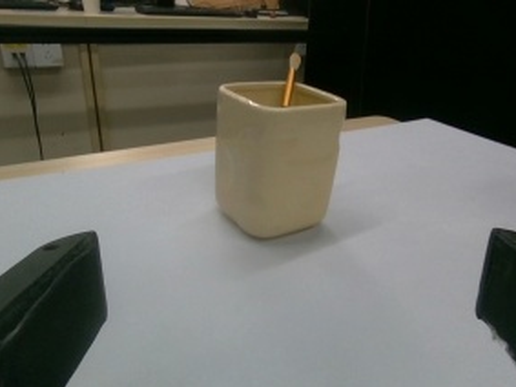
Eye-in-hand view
(1) Estimate the distance between the camera and the cup. (in millimetres)
Solution: 282 mm
(2) How big is the cup along its longest side? (in millimetres)
Solution: 136 mm
(3) Does the cup measure less than 190 mm from side to side?
Solution: yes
